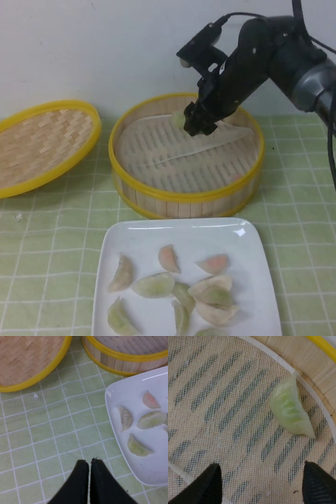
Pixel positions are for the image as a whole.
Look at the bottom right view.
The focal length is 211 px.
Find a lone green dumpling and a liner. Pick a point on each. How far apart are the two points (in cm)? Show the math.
Lone green dumpling: at (290, 410), depth: about 16.0 cm
Liner: at (195, 406), depth: about 16.0 cm
Offset in the image plane: about 7.2 cm
Depth offset = 16.0 - 16.0 = 0.0 cm
Distance = sqrt(offset in the image plane^2 + depth offset^2) = sqrt(7.2^2 + 0.0^2) = 7.2 cm
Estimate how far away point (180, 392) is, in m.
0.160
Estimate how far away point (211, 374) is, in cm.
16.6
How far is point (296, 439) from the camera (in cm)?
16.5
